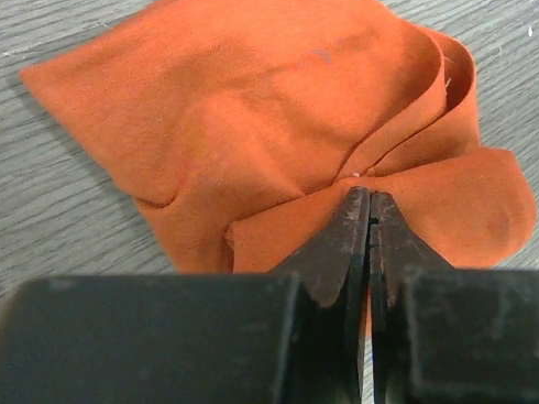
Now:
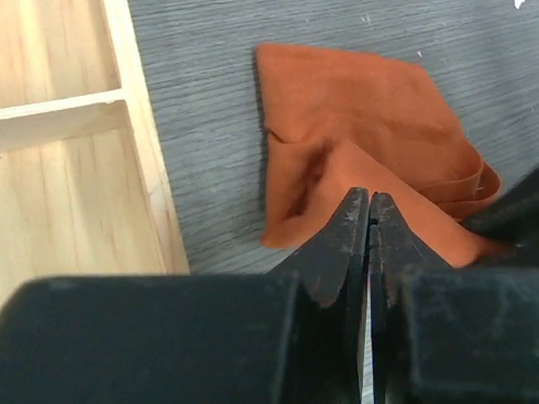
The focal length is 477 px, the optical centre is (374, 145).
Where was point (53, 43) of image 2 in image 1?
out of view
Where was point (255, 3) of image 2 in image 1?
out of view
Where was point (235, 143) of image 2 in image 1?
[24, 188]
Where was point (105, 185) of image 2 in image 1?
out of view
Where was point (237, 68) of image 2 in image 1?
[1, 62]
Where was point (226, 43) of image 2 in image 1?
out of view
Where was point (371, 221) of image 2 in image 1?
on the gripper
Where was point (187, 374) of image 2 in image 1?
on the gripper
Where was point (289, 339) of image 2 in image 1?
on the gripper
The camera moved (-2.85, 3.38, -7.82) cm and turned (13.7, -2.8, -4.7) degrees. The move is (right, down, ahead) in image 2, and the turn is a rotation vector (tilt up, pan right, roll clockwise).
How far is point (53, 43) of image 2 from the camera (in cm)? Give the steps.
Same point in image 1: out of view, so can't triangulate
Estimated depth ≈ 17.2 cm
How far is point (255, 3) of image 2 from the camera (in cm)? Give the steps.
Same point in image 1: out of view, so can't triangulate
Estimated depth ≈ 21.2 cm
